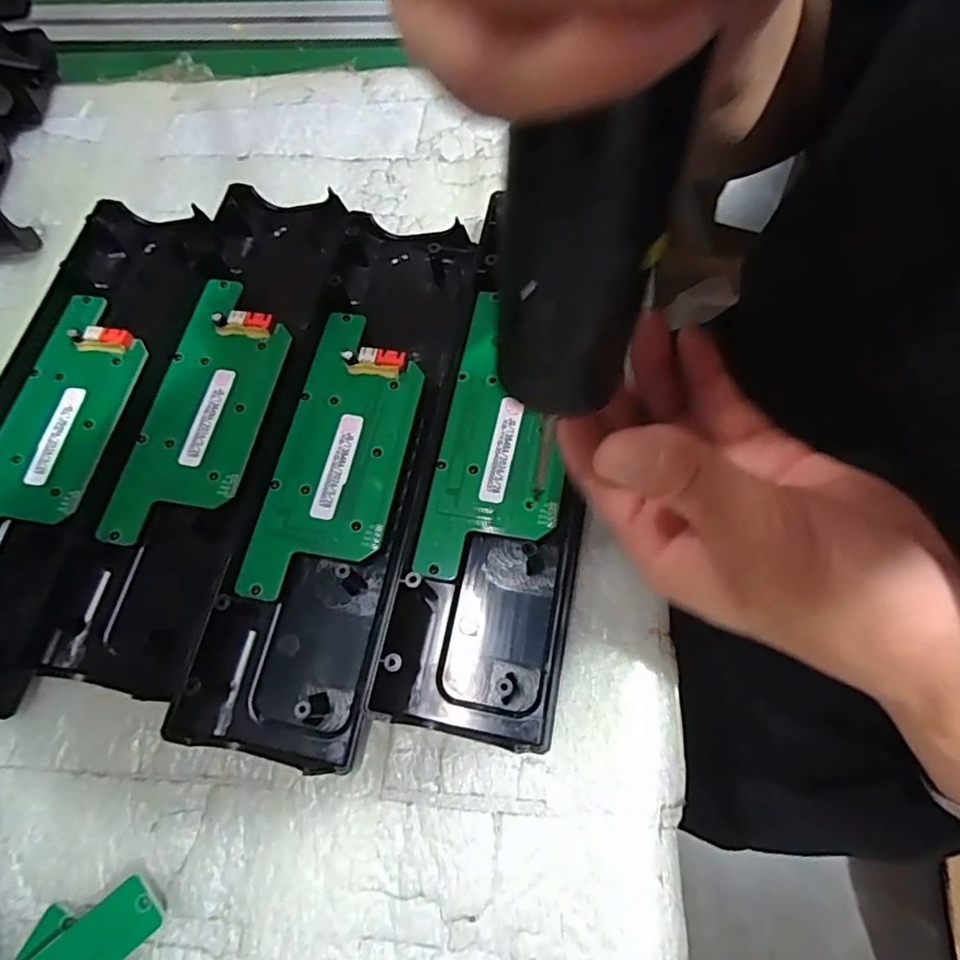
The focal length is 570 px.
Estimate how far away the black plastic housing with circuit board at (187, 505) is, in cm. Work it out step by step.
Edge pixels: (243, 184), (85, 683)
Real size ≈ 24.0 cm
Size in the image = √((243 - 85)² + (683 - 184)²) = 523 px
Depth = focal length · real size / size in the image = 570 · 24.0 / 523 = 26.2 cm
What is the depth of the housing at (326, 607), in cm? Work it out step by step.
Edge pixels: (443, 230), (264, 758)
Real size ≈ 24.4 cm
Size in the image = √((443 - 264)² + (758 - 230)²) = 558 px
Depth = focal length · real size / size in the image = 570 · 24.4 / 558 = 24.9 cm
